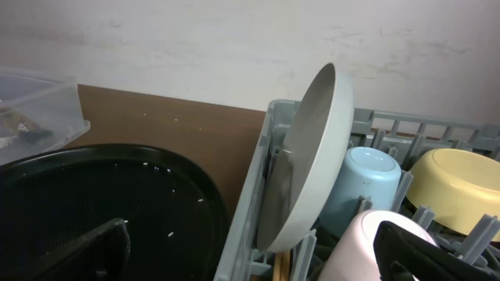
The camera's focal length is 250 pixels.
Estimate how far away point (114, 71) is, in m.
0.699
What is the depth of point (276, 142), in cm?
42.6
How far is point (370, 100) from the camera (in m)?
0.570
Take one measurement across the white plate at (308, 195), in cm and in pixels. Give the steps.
Physical size ≈ 14.3 cm
Opposite edges: (273, 251), (342, 75)
Size in the image = √((342 - 273)² + (251 - 75)²) = 189 px
